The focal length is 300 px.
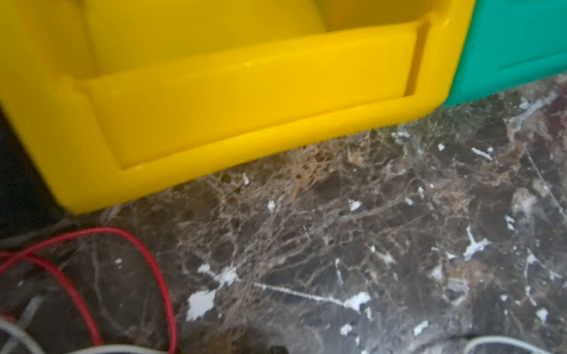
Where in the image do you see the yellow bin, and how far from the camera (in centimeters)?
(246, 110), 8.0 centimeters

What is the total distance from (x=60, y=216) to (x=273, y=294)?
0.223 ft

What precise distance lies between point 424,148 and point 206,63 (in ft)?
0.345

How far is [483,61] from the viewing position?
0.343 ft

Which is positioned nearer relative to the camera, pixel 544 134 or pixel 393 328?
pixel 393 328

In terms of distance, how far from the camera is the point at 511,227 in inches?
5.43

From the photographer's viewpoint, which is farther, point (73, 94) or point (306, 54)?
point (306, 54)

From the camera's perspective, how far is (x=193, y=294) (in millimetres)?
98

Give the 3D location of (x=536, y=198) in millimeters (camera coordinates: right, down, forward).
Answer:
(114, 10, 146)

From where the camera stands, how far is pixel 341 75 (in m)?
0.089

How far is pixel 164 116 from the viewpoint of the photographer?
2.82 inches

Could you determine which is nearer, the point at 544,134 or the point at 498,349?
the point at 498,349

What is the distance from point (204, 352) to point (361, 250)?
0.065 m

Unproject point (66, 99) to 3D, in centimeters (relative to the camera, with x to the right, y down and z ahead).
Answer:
(-4.4, -1.5, 6.0)

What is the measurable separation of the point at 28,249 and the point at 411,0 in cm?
14.0

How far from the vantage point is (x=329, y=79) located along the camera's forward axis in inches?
3.45

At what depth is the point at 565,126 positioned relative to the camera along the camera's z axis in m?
0.165

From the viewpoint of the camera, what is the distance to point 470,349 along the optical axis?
0.116 metres

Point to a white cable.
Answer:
[133, 351]
